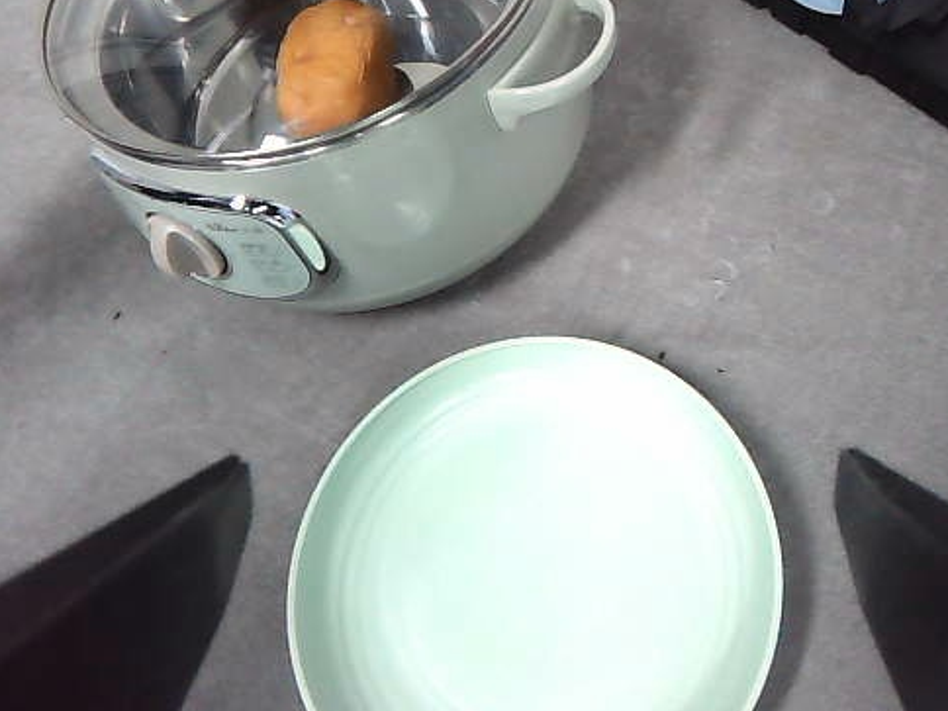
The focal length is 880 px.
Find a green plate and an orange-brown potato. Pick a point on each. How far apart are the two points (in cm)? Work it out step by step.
Green plate: at (537, 555), depth ≈ 37.4 cm
Orange-brown potato: at (337, 77), depth ≈ 42.1 cm
Gap in the image plane ≈ 23.2 cm
Depth gap = 42.1 − 37.4 = 4.7 cm
Total distance = √(gap in the image plane² + depth gap²) = √(23.2² + 4.7²) = 23.7 cm
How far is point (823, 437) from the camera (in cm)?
38.6
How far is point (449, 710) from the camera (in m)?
0.35
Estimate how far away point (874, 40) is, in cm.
47.1
